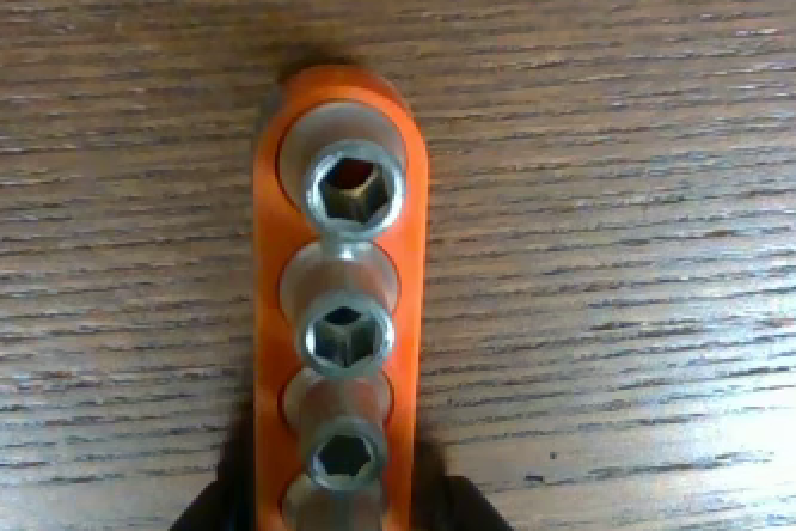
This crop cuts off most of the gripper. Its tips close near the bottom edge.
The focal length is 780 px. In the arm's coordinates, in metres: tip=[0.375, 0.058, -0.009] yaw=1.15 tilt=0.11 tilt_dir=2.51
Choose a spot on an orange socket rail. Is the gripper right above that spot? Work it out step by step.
Orange socket rail: at (326, 84)
Where the gripper would land: (339, 517)
Gap right in the picture ≈ -0.001 m
Gap up in the picture ≈ 0.053 m
Picture right, in the arm's axes = (cos(yaw), sin(yaw)) = (cos(1.15), sin(1.15)) = (0.408, 0.913)
Picture up, in the arm's axes = (-sin(yaw), cos(yaw)) = (-0.913, 0.408)
Move = gap right · picture right + gap up · picture up = -0.001 · (0.408, 0.913) + 0.053 · (-0.913, 0.408) = (-0.049, 0.021) m
New position = tip + move = (0.375, 0.058) + (-0.049, 0.021) = (0.326, 0.079) m
Length of the move = √((-0.049)² + 0.021²) = 0.053 m
Lined up (within 0.02 m)? 0.053 ≥ 0.02, so no
